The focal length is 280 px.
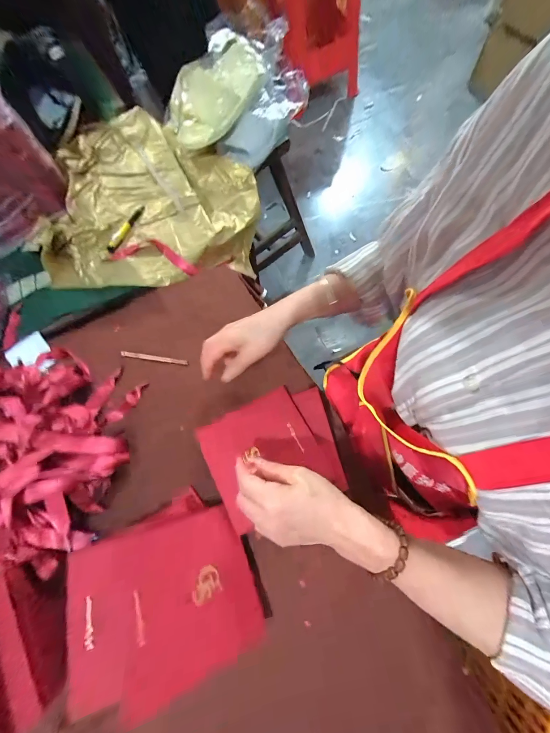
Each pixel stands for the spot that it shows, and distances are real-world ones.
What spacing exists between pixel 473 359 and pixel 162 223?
23.07 inches

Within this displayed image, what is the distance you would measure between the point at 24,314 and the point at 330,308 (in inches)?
22.27

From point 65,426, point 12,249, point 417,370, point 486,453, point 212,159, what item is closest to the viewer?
point 486,453

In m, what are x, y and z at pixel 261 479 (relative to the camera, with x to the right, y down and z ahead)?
(-0.013, 0.110, 0.269)

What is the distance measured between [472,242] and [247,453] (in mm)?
315

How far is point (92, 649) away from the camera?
28.3 centimetres

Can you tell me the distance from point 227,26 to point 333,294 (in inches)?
30.38

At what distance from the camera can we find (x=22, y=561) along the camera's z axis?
34.1 cm

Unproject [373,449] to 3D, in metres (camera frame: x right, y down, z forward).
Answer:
(0.165, 0.139, 0.460)

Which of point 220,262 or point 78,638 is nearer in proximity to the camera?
point 78,638

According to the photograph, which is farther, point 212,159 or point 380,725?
point 212,159

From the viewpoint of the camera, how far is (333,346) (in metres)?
0.972

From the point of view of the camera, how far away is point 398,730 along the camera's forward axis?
27.6 centimetres

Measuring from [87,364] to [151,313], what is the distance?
13.2 cm

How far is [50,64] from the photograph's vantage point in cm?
93.2

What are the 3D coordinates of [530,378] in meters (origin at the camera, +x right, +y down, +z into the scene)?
(0.151, 0.007, 0.164)

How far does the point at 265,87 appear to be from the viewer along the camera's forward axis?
2.124 ft

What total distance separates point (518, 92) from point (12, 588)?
0.643 meters

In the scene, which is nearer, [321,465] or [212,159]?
[321,465]

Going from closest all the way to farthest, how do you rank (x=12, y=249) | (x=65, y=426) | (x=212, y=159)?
1. (x=65, y=426)
2. (x=12, y=249)
3. (x=212, y=159)

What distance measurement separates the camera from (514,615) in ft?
0.704

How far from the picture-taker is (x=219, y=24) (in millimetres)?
634

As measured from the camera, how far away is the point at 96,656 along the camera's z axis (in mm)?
281
